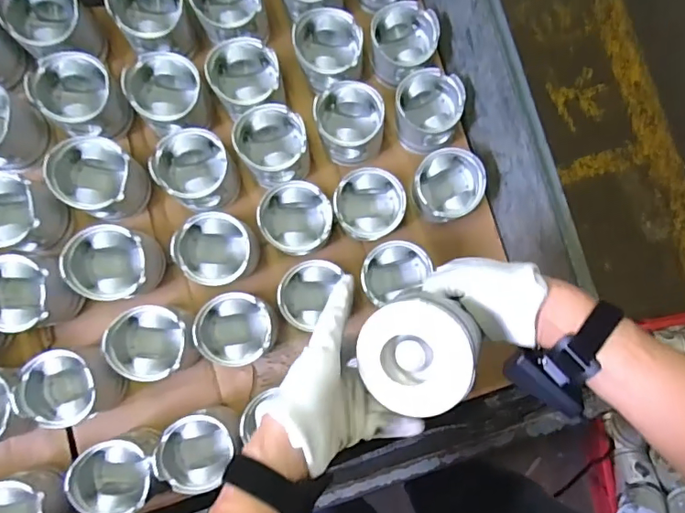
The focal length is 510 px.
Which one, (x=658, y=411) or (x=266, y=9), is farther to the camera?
(x=266, y=9)

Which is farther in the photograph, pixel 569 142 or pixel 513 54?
pixel 569 142

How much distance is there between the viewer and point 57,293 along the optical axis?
2.234 ft

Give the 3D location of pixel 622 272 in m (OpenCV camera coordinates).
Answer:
(0.710, 0.039, 1.214)

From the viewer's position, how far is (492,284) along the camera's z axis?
1.325 feet

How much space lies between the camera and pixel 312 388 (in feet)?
1.22

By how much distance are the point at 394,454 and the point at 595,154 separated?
1057 mm

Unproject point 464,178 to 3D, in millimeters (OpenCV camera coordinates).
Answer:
(177, -111, 717)

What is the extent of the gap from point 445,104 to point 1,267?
0.61 metres

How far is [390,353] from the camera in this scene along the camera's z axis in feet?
1.34

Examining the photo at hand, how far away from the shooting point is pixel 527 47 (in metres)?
1.29

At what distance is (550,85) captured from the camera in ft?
4.23

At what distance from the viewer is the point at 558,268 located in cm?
59.4

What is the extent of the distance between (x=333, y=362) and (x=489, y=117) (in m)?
0.44

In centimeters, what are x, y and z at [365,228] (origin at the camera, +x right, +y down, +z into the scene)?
(3.4, -3.7, 68.0)

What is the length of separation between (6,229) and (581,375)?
680mm

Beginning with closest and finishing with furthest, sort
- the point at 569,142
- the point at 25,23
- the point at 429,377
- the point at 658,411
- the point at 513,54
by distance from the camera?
the point at 658,411
the point at 429,377
the point at 513,54
the point at 25,23
the point at 569,142

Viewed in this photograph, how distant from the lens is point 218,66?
73.5 centimetres

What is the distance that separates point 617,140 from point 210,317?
1.13m

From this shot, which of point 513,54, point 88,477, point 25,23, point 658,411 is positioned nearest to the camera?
point 658,411

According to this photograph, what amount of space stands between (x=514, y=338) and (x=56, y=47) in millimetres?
680

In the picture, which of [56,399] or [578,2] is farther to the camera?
[578,2]

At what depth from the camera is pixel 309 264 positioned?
26.10 inches
